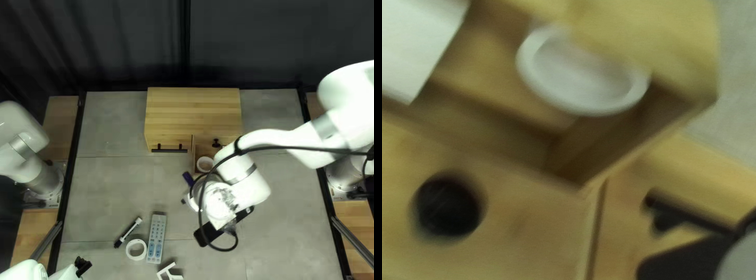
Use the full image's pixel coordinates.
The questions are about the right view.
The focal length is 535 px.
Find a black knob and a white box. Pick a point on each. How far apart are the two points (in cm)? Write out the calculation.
Black knob: pixel (447, 206), depth ≈ 23.1 cm
White box: pixel (402, 25), depth ≈ 23.9 cm
Gap in the image plane ≈ 8.2 cm
Depth gap = 23.9 - 23.1 = 0.8 cm
Straight-line distance = √(gap in the image plane² + depth gap²) = √(8.2² + 0.8²) = 8.2 cm
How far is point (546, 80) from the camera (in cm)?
26.7
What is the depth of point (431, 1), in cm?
24.0
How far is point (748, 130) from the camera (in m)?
0.371
